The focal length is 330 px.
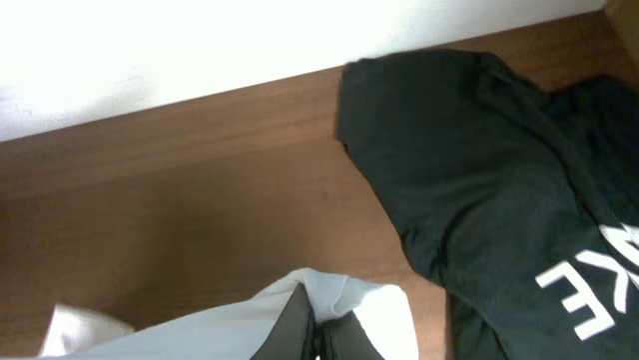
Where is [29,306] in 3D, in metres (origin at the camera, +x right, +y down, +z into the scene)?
(-0.527, 0.234, 0.590)

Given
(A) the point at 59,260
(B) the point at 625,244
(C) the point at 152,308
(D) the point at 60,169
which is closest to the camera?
(B) the point at 625,244

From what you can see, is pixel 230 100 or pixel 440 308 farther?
pixel 230 100

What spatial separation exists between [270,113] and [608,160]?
0.568 m

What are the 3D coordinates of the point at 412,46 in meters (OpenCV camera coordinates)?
(0.195, -0.268, 0.654)

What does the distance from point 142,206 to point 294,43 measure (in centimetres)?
42.3

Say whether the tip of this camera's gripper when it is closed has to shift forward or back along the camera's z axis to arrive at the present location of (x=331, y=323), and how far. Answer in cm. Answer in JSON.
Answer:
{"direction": "back", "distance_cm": 2.8}

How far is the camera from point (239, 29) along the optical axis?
54.3 centimetres

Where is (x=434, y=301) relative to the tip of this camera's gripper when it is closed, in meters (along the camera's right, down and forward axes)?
(0.180, 0.151, 0.395)

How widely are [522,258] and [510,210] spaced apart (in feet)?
0.229

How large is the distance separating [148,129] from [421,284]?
61.1cm

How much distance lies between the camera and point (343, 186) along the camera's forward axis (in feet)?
1.882

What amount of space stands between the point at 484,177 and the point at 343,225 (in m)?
0.235

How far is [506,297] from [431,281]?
0.330ft

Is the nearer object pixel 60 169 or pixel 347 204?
pixel 347 204

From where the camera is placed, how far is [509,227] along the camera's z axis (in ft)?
1.555

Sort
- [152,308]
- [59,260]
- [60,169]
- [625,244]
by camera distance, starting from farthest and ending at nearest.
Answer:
[60,169]
[59,260]
[152,308]
[625,244]

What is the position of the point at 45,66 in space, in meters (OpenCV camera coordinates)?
(-0.462, -0.191, 0.547)

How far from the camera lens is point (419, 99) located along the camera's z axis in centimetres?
59.9

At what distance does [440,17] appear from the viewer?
1.946 ft

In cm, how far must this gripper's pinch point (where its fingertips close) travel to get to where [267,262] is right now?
47.4

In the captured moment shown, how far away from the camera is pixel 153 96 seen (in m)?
0.662

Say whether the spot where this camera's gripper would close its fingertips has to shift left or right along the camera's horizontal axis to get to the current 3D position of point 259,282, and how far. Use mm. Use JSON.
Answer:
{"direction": "left", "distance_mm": 96}

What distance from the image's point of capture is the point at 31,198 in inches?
26.36

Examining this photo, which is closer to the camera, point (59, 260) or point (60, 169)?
point (59, 260)

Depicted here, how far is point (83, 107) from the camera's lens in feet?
2.150

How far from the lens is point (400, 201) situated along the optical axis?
0.540 m
